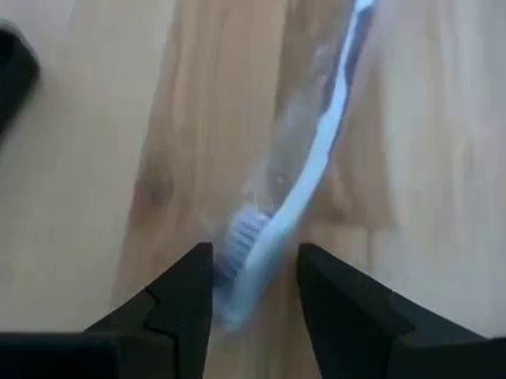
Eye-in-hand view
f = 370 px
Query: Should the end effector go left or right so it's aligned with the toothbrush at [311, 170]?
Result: right
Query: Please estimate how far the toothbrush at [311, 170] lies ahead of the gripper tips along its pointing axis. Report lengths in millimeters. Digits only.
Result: 20
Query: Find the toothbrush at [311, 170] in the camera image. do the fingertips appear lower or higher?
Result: lower
